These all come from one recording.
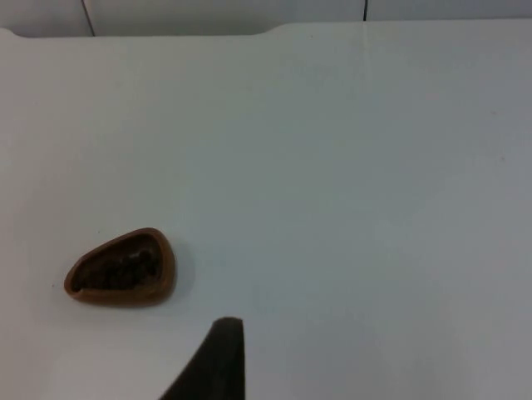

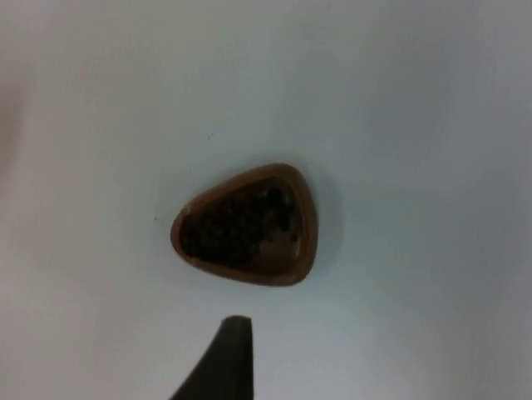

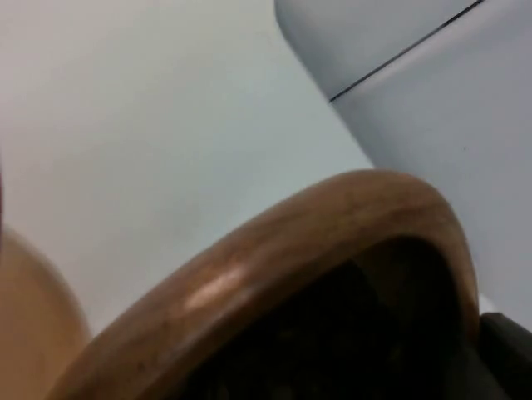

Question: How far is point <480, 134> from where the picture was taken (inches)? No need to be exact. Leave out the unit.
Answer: 19

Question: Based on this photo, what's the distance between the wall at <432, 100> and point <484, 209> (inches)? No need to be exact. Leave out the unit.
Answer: 5

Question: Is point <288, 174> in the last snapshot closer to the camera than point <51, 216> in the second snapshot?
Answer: No

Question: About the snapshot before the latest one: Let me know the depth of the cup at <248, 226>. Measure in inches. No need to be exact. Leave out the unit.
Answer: 13

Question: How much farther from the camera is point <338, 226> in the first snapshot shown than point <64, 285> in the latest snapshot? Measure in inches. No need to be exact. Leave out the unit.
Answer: 6

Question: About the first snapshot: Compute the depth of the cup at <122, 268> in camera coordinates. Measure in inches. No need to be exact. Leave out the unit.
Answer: 18

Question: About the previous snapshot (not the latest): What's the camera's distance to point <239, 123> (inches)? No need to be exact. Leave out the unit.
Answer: 13

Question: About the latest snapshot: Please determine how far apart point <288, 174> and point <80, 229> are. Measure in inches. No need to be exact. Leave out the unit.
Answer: 8

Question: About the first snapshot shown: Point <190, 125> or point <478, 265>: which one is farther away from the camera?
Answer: point <190, 125>

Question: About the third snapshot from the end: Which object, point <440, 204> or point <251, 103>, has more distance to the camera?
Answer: point <251, 103>

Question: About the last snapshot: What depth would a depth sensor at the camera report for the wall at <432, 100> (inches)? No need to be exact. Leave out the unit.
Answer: 19

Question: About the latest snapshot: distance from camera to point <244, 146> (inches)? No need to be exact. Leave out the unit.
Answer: 18

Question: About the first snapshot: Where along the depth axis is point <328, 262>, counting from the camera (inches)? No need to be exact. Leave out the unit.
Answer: 18

